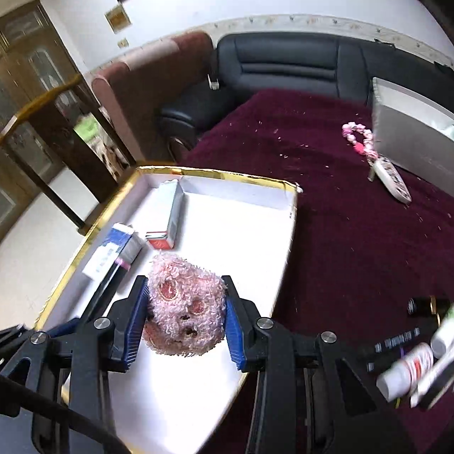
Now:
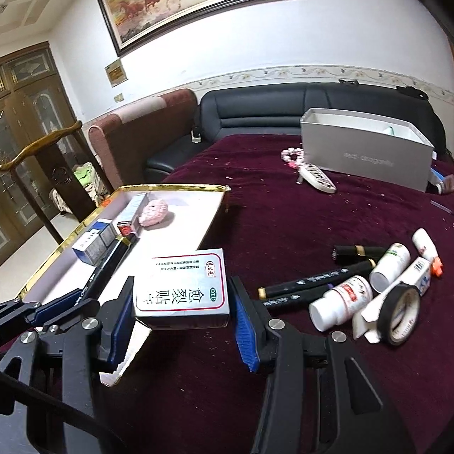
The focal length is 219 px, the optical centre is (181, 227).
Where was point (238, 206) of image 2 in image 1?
[303, 208]
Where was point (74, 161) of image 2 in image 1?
[78, 112]
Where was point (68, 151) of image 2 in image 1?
[71, 102]
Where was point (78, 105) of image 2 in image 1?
[78, 55]
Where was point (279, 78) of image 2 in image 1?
[307, 27]
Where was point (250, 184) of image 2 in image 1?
[312, 172]
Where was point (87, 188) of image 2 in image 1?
[93, 142]
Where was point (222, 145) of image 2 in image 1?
[260, 103]
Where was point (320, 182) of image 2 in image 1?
[396, 188]
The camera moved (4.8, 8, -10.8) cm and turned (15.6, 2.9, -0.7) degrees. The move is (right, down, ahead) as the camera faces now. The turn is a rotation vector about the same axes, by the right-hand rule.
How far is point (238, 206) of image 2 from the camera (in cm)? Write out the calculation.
In image 1: (303, 208)
Lens distortion: too large to triangulate
Depth by eye ≈ 35.5 cm
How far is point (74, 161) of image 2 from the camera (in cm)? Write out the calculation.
In image 1: (78, 112)
Lens distortion: too large to triangulate
Depth by eye ≈ 288.5 cm
